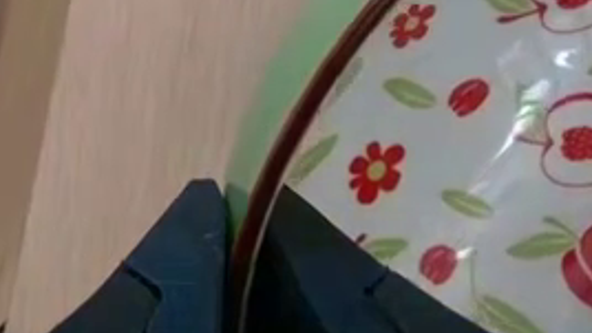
Tell me the distance between the camera and the spot at pixel (405,95).
Answer: about 14.2 centimeters
Is the spot at pixel (535,27) less than 9 centimeters from the camera? Reply YES or NO.
Answer: NO
depth from camera for the spot at pixel (385,148)
Answer: about 14.2 centimeters
Give me the range from the camera to the spot at pixel (398,62).
Answer: about 13.9 centimeters
depth of the spot at pixel (460,157)
Answer: about 15.5 centimeters
